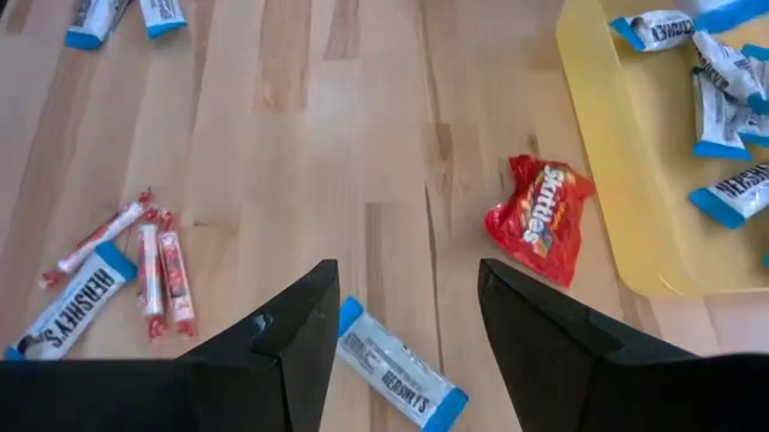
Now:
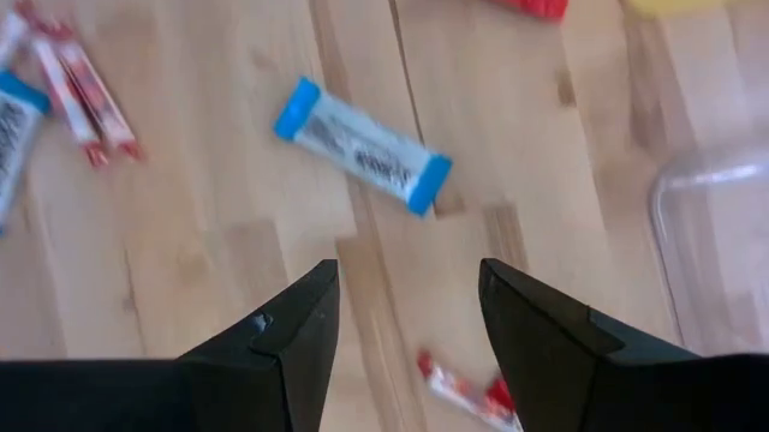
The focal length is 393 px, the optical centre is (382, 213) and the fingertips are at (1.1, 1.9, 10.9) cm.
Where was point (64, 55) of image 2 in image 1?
[162, 241]
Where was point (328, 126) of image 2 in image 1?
[364, 345]
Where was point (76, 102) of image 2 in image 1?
[157, 281]
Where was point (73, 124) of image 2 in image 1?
[148, 298]
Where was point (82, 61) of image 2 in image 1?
[175, 249]
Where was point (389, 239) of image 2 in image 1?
out of view
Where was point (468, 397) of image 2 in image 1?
out of view
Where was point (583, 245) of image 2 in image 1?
out of view
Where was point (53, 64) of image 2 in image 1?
[151, 246]
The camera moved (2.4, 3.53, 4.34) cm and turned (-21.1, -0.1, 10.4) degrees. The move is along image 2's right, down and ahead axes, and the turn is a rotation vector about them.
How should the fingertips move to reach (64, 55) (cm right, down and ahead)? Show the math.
In image 1: (162, 241)
Lens distortion: small
With the camera's turn undone = (162, 241) rotated by (21.1, 0.1, -10.4) degrees = (153, 135)
Shift in x = 153 - 64 = 89 px
Pixels from centre = 153 - 382 = -229 px
Depth = (focal length * move right - pixels from centre * move ahead) / shift = (393 * 2.4 - (-229) * 4.34) / 89 = (943.2 - (-993.86)) / 89 = 1937.06 / 89 = 21.8 cm
Right of the camera: about -17.9 cm
Down from the camera: about -8.9 cm
Offset = (right, down, depth) - fingertips = (-17.9, -8.9, 21.8) - (1.1, 1.9, 10.9) = (-19.0, -10.8, 10.9) cm
Between the fingers? no
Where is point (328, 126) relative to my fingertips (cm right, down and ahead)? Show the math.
In image 1: (364, 345)
Lens distortion: small
With the camera's turn undone = (364, 345) rotated by (21.1, 0.1, -10.4) degrees = (376, 197)
Shift in y = 197 - 126 = 71 px
Pixels from centre = 197 - 213 = -16 px
Depth = (focal length * move down - pixels from centre * move ahead) / shift = (393 * 3.53 - (-16) * 4.34) / 71 = (1387.29 - (-69.44)) / 71 = 1456.73 / 71 = 20.5 cm
Right of the camera = (x - centre x) * depth / focal length = (328 - 382) * 20.5 / 393 = -2.8 cm
Down from the camera = (y - centre y) * depth / focal length = (126 - 213) * 20.5 / 393 = -4.5 cm
Offset = (right, down, depth) - fingertips = (-2.8, -4.5, 20.5) - (1.1, 1.9, 10.9) = (-3.9, -6.4, 9.6) cm
Between the fingers? no
